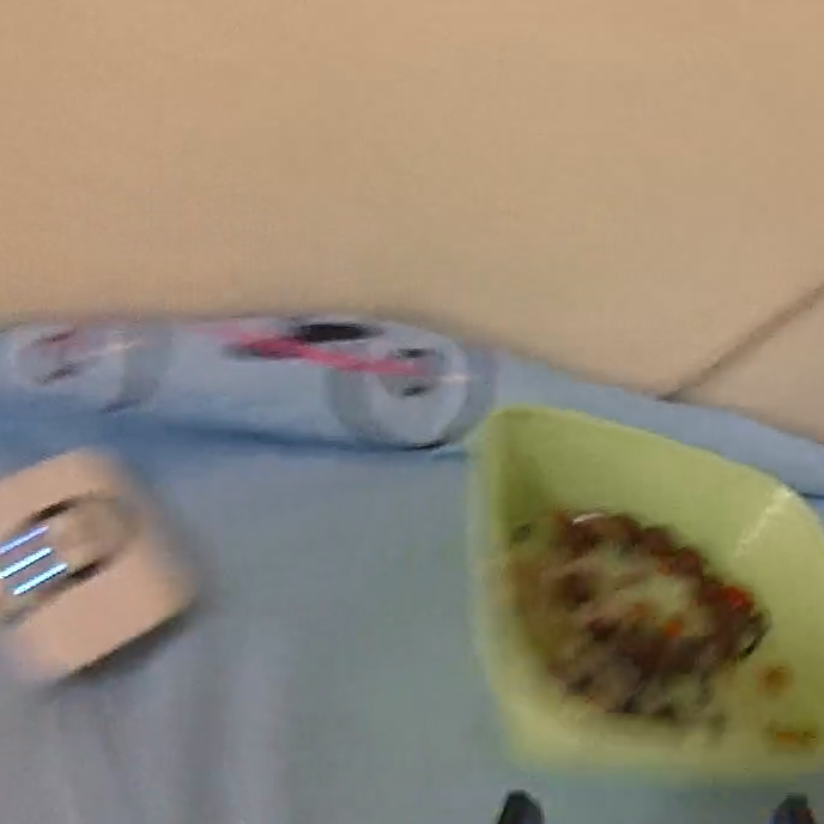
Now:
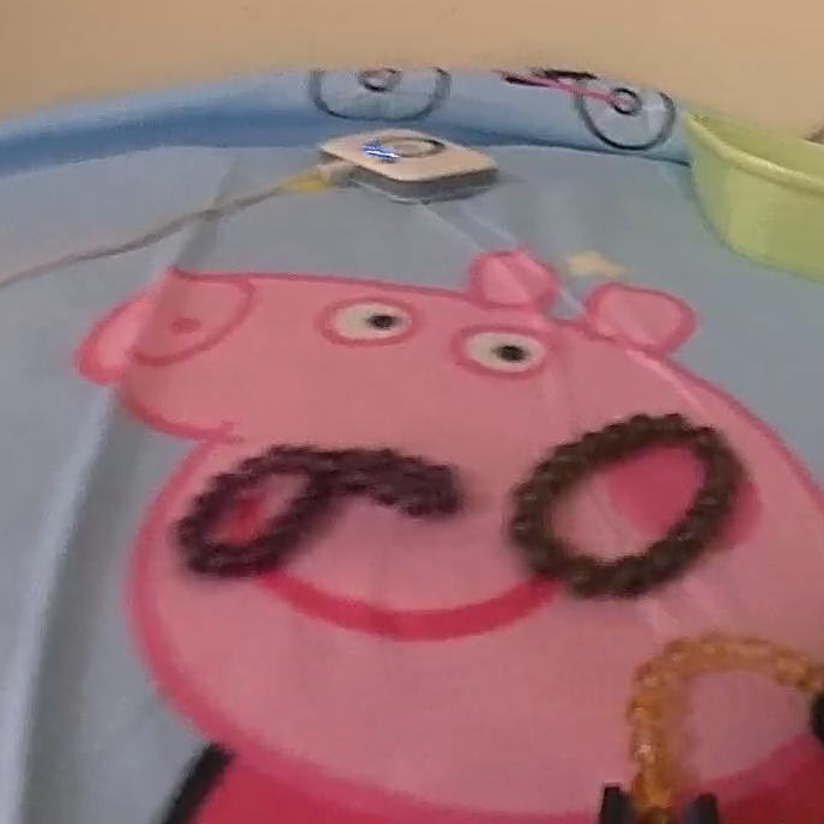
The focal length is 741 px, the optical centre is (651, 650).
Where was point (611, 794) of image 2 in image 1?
out of view
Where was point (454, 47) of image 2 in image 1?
[197, 271]
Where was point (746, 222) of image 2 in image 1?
[529, 733]
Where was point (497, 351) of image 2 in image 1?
out of view
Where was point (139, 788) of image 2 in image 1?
out of view
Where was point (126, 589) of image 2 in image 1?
out of view
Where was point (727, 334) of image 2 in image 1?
out of view
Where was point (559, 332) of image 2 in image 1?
out of view
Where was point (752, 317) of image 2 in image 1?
out of view
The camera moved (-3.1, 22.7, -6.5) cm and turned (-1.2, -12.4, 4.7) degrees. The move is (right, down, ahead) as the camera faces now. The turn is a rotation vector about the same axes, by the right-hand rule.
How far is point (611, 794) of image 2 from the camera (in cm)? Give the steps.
Match in image 1: out of view, so can't triangulate
Estimated depth ≈ 11.6 cm
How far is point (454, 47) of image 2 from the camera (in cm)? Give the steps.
Match in image 1: (197, 271)
Lens distortion: too large to triangulate
Estimated depth ≈ 33.4 cm
